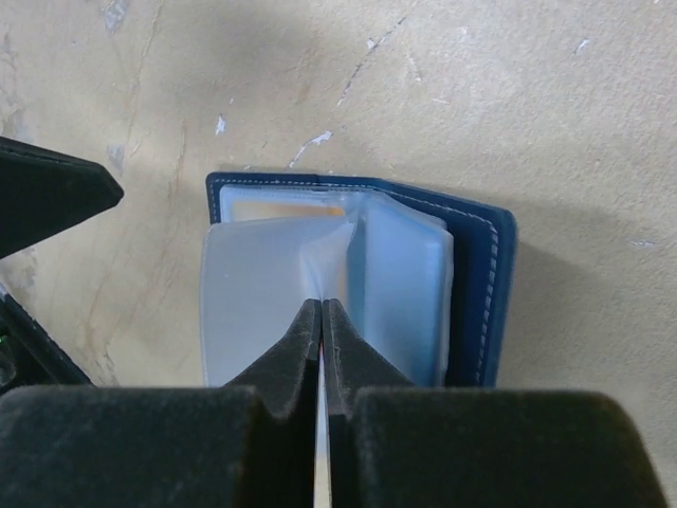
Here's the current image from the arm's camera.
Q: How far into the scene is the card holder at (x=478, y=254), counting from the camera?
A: It's roughly 13.9 cm from the lens.
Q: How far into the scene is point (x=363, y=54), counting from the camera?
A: It's roughly 15.6 cm from the lens.
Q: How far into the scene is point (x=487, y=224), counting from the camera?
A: It's roughly 13.6 cm from the lens.
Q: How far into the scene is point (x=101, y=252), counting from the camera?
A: It's roughly 28.0 cm from the lens.
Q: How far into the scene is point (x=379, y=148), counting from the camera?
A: It's roughly 16.1 cm from the lens.
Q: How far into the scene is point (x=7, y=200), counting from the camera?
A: It's roughly 13.8 cm from the lens.
